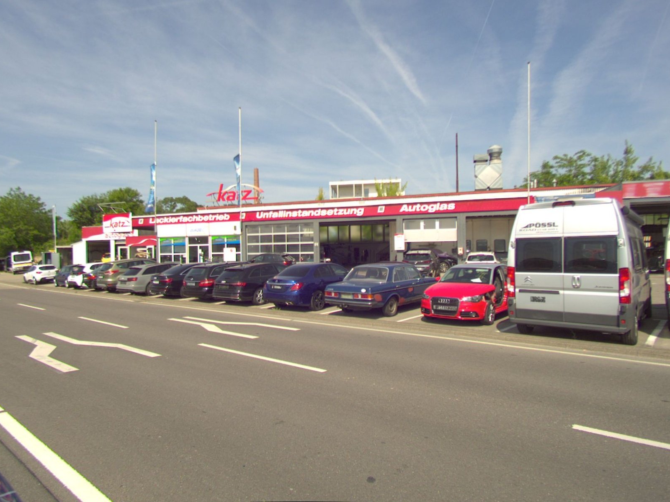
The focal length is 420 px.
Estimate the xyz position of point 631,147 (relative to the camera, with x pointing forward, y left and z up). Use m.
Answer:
(40.90, -27.41, 9.40)

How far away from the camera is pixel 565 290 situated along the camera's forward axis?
8.07 meters

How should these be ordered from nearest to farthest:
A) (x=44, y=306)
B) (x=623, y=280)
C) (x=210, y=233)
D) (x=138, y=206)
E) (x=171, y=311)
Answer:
(x=623, y=280)
(x=171, y=311)
(x=44, y=306)
(x=210, y=233)
(x=138, y=206)

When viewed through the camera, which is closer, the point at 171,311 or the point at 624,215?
the point at 624,215

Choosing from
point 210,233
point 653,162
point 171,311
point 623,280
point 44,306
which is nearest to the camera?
point 623,280

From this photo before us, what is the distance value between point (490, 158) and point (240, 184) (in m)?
22.4

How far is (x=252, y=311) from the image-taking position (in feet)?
41.5

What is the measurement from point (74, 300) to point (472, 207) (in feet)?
71.3

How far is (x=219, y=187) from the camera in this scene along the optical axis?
37.4 metres

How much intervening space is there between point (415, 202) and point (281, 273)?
611 inches

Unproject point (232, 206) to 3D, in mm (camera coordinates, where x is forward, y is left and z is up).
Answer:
(36997, 9251, 3852)

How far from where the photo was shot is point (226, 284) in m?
14.3

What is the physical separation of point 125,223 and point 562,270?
3297 centimetres

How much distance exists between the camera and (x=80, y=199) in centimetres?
5862

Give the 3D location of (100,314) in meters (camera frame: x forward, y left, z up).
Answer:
(11.70, 6.82, -1.79)

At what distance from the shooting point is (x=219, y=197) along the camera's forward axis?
37.4m

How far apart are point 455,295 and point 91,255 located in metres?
51.5

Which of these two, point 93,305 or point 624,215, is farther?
point 93,305

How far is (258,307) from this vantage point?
42.2 feet

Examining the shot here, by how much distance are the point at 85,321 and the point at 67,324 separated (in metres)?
0.56

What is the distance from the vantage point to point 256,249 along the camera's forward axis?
32.6 metres

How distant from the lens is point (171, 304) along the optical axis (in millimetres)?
14875

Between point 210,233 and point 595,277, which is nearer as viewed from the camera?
point 595,277
